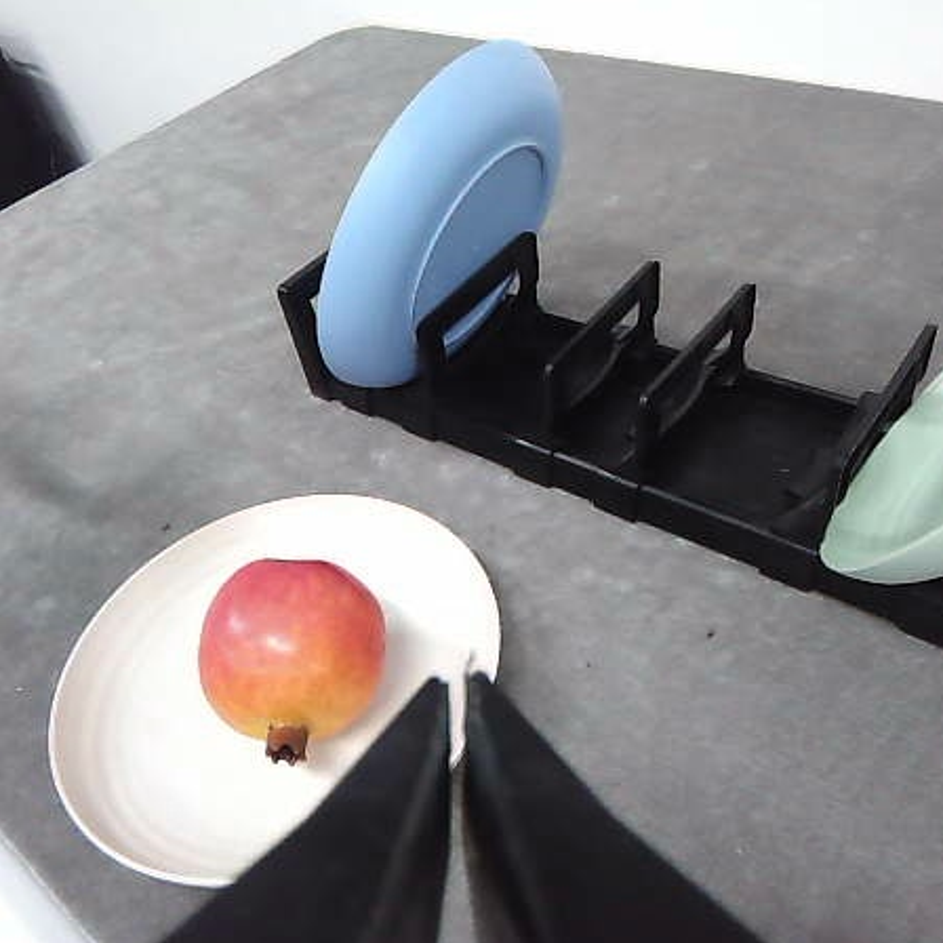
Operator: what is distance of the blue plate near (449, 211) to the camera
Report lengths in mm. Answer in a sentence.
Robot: In this image, the depth of the blue plate near (449, 211) is roughly 457 mm.
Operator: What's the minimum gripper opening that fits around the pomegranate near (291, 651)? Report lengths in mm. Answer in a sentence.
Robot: Side to side, the width of the pomegranate near (291, 651) is about 79 mm.
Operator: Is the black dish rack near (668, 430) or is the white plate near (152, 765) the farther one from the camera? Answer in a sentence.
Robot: Of the black dish rack near (668, 430) and the white plate near (152, 765), the camera is farther from the black dish rack.
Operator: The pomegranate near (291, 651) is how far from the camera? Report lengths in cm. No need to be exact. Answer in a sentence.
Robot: The pomegranate near (291, 651) lies at roughly 38 cm from the camera.
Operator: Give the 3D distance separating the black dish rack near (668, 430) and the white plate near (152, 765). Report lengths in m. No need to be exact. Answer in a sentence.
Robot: The straight-line distance between the black dish rack near (668, 430) and the white plate near (152, 765) is 0.29 m.
